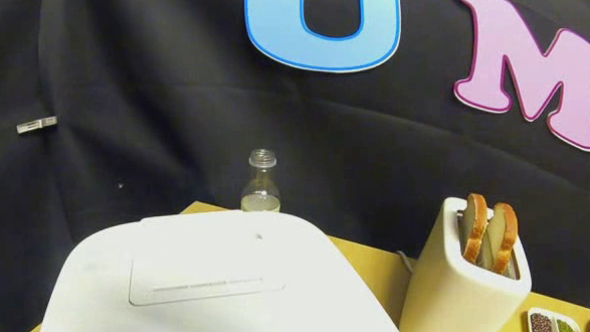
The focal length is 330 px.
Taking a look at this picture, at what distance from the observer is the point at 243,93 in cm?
59.9

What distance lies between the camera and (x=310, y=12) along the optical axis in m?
0.53

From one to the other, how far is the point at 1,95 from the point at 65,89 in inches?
6.58

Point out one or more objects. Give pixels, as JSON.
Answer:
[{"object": "rice cooker", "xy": [215, 316]}]

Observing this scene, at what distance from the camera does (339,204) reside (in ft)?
2.08

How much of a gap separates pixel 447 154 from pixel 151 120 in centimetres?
59.8

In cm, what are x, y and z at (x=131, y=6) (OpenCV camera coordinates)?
(-31.0, -42.4, 56.5)

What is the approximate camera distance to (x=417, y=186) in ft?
1.95

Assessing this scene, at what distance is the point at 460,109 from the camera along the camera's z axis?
53.6cm

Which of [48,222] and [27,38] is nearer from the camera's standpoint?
[27,38]

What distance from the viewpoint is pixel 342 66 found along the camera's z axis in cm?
55.6

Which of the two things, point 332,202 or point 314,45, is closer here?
point 314,45

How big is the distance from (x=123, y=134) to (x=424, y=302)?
69.3cm

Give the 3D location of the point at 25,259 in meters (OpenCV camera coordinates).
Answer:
(-0.680, 0.232, 0.576)

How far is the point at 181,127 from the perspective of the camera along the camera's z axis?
637 mm

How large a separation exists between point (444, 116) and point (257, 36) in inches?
14.42

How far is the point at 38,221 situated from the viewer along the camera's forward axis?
0.62 m

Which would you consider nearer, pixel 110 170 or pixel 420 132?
pixel 420 132
